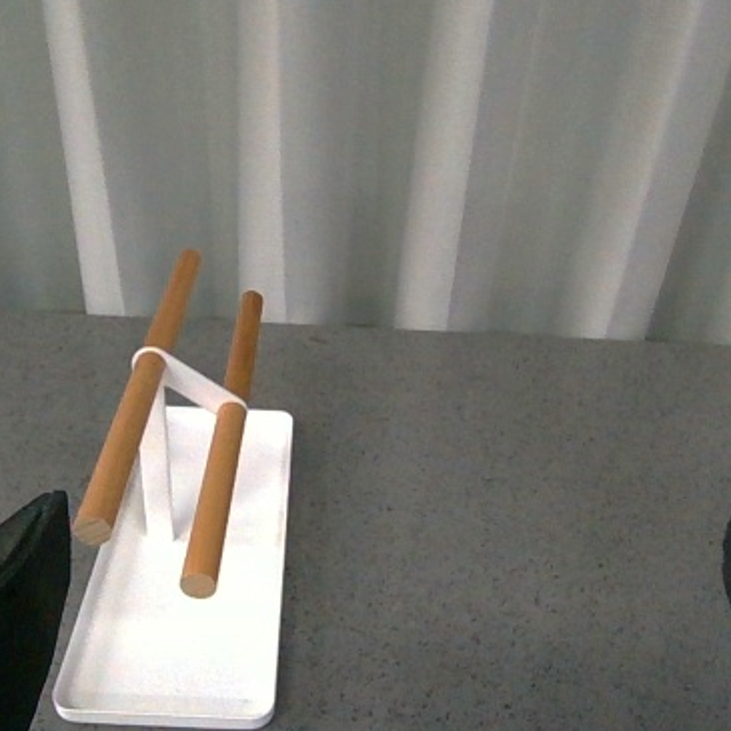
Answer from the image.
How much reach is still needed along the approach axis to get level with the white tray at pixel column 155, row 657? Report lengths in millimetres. 204 mm
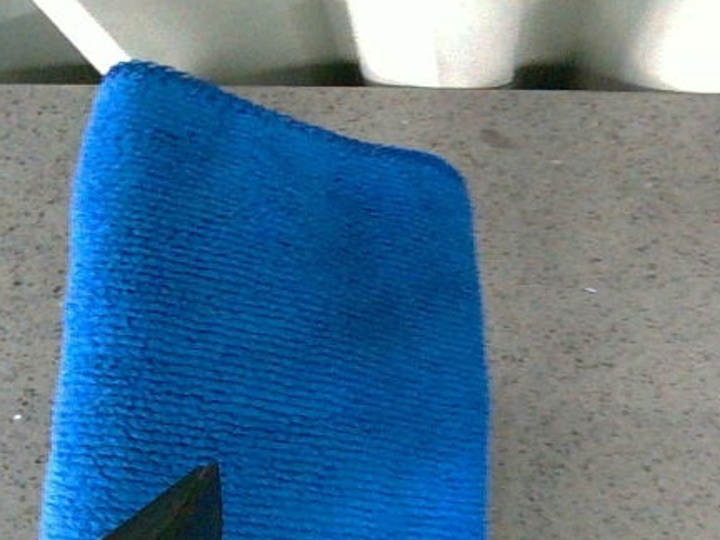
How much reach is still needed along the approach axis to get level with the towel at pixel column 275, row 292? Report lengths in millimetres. 70 mm
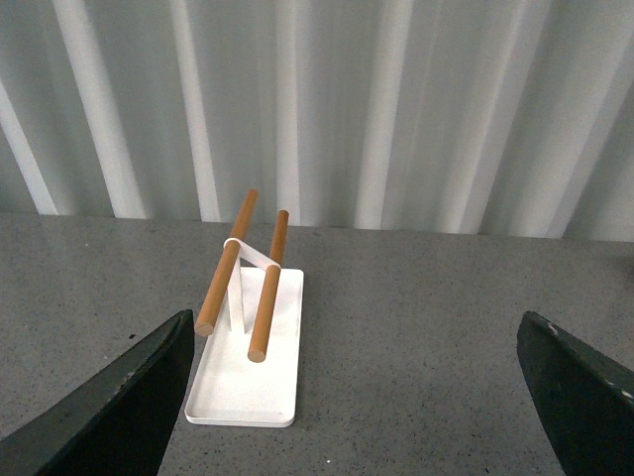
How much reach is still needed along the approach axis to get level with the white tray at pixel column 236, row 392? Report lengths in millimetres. 203 mm
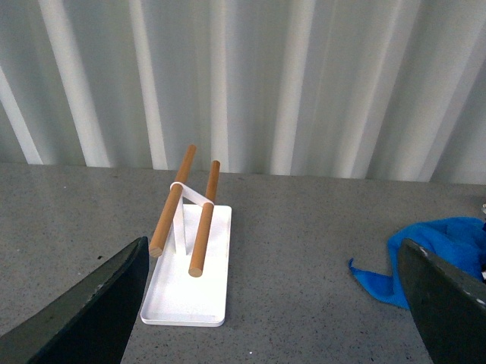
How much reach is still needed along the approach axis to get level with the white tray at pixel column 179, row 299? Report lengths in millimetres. 203 mm
